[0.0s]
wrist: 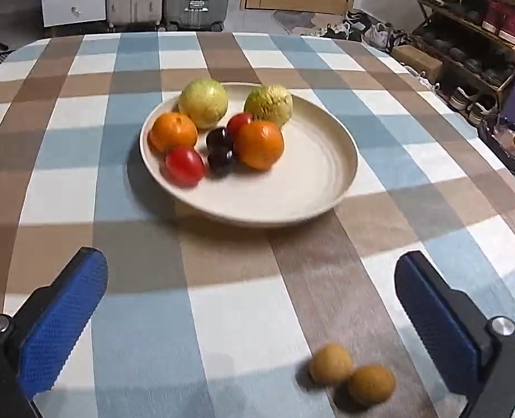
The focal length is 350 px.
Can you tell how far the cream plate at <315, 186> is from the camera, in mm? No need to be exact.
around 310 millimetres

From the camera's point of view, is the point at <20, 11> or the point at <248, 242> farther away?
the point at <20, 11>

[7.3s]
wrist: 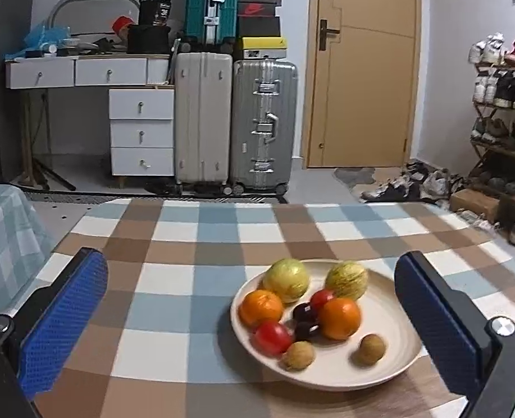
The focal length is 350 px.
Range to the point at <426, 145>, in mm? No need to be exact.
around 2603 millimetres

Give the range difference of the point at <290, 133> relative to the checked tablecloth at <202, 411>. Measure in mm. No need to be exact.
around 1650 millimetres

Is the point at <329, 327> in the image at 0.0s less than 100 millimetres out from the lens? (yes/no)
no

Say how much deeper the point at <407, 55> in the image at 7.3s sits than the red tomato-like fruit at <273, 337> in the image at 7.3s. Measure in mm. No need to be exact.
around 2099 millimetres

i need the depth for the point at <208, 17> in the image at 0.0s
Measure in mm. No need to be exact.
around 1640 millimetres

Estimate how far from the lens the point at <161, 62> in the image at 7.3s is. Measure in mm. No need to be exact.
around 1657 millimetres

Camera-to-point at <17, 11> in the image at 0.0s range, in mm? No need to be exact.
around 1526 millimetres

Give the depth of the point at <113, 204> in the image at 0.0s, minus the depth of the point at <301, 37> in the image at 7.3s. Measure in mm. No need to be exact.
-1926 millimetres

